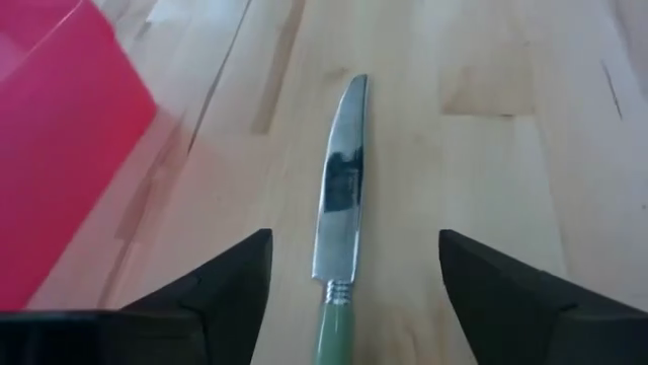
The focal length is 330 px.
Does the red bin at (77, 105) appear on the left or right relative to the tool tip?
A: left
B: right
A

Determine if the end effector, advanced 5 cm along its pointing direction, would still be short of the knife.
A: Yes
B: No
B

From the fingertips, how far forward (along the gripper axis) is the red bin?
A: 3.3 cm
B: 5.7 cm
B

Which horizontal and vertical shift centers the end effector on the knife?
left by 0.4 cm, up by 0.2 cm

How should the jaws travel relative to themselves to get to the handle at (334, 346)?
A: left by 0.7 cm, up by 3.9 cm, back by 0.5 cm
B: left by 0.7 cm, down by 3.9 cm, back by 0.5 cm
B

